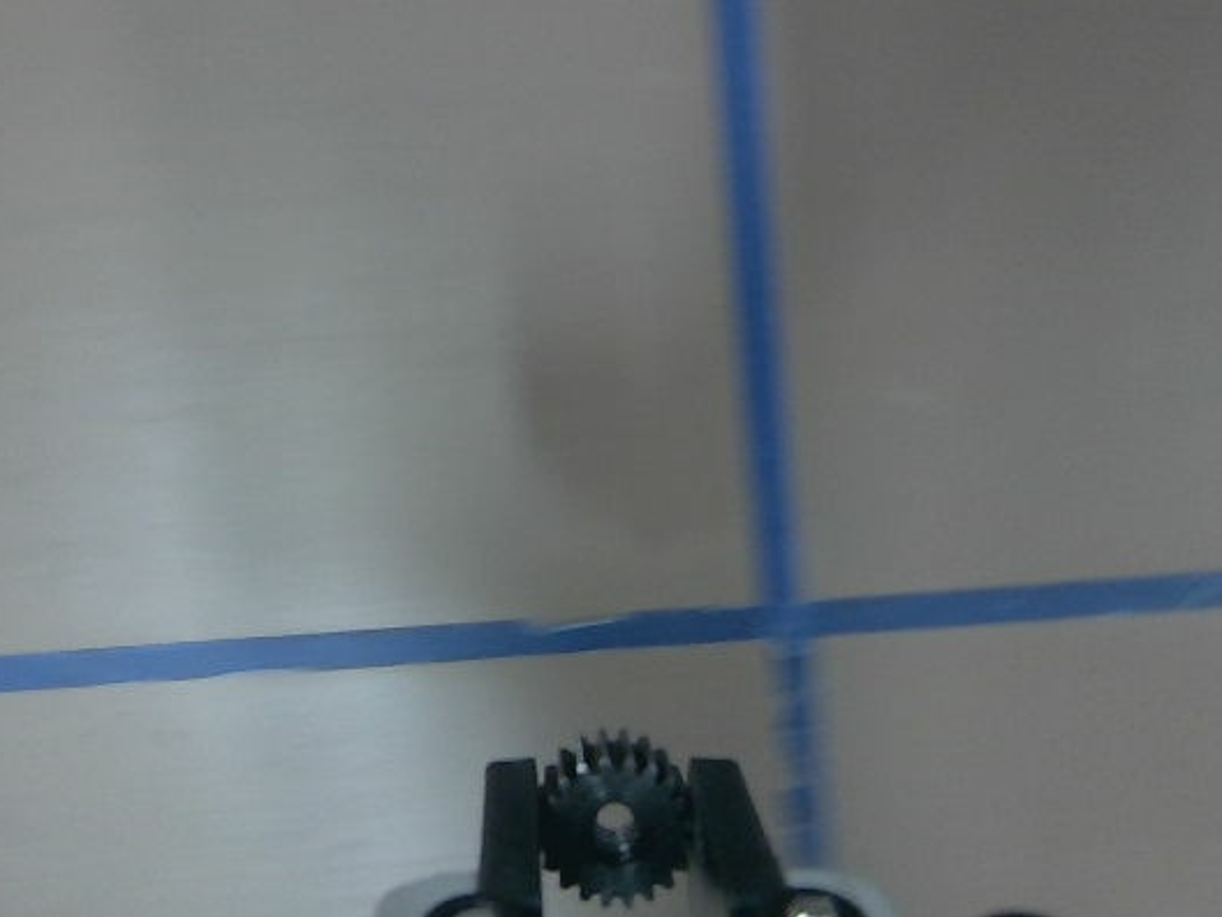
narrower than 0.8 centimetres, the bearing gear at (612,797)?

no

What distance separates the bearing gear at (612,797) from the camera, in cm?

approx. 14.6 centimetres

